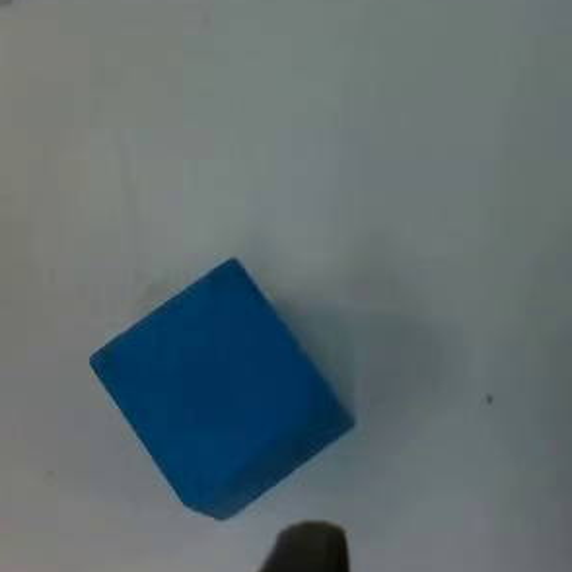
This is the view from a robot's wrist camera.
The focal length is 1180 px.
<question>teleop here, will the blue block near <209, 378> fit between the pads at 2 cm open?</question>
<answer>nope</answer>
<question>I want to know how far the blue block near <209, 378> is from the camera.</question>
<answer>About 31 cm.</answer>
